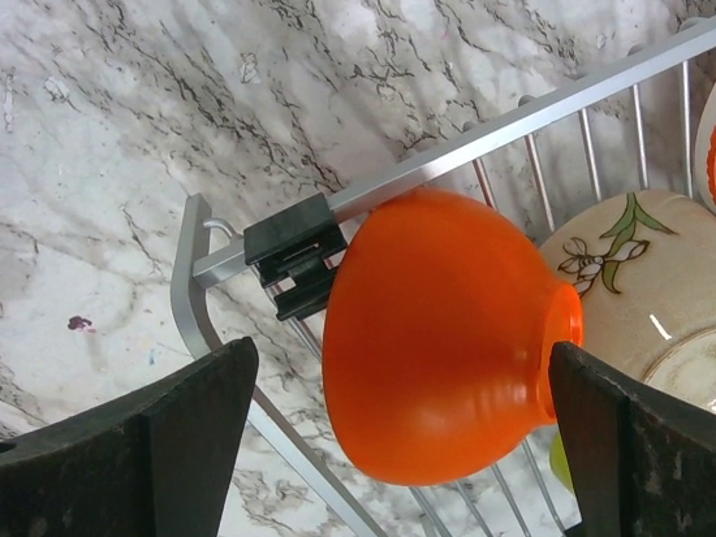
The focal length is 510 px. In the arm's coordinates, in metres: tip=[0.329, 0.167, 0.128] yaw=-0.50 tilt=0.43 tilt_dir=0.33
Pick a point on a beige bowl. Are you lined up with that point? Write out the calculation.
Beige bowl: at (664, 280)
Spot straight below the gripper: (400, 351)
Gap right in the picture ≈ 0.109 m
Gap up in the picture ≈ -0.008 m (as if seen from straight overhead; perspective puts the point's pixel above the landing spot)
Picture right, in the arm's axes = (cos(yaw), sin(yaw)) = (cos(-0.50), sin(-0.50)) = (0.878, -0.479)
Picture up, in the arm's axes = (-sin(yaw), cos(yaw)) = (0.479, 0.878)
Move = gap right * picture right + gap up * picture up = 0.109 * (0.878, -0.479) + (-0.008) * (0.479, 0.878) = (0.092, -0.059) m
Goal = tip + move = (0.329, 0.167) + (0.092, -0.059) = (0.421, 0.108) m
Length of the move = sqrt(0.092^2 + (-0.059)^2) = 0.109 m
Lined up (within 0.02 m)? 0.109 >= 0.02, so no
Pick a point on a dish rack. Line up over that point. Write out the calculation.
Dish rack: at (201, 268)
Spot straight below the gripper: (400, 351)
Gap right in the picture ≈ -0.054 m
Gap up in the picture ≈ 0.014 m
Picture right, in the arm's axes = (cos(yaw), sin(yaw)) = (cos(-0.50), sin(-0.50)) = (0.878, -0.479)
Picture up, in the arm's axes = (-sin(yaw), cos(yaw)) = (0.479, 0.878)
Move = gap right * picture right + gap up * picture up = -0.054 * (0.878, -0.479) + 0.014 * (0.479, 0.878) = (-0.041, 0.038) m
Goal = tip + move = (0.329, 0.167) + (-0.041, 0.038) = (0.288, 0.205) m
Length of the move = sqrt((-0.041)^2 + 0.038^2) = 0.056 m
Already lined up (within 0.02 m)? 0.056 >= 0.02, so no
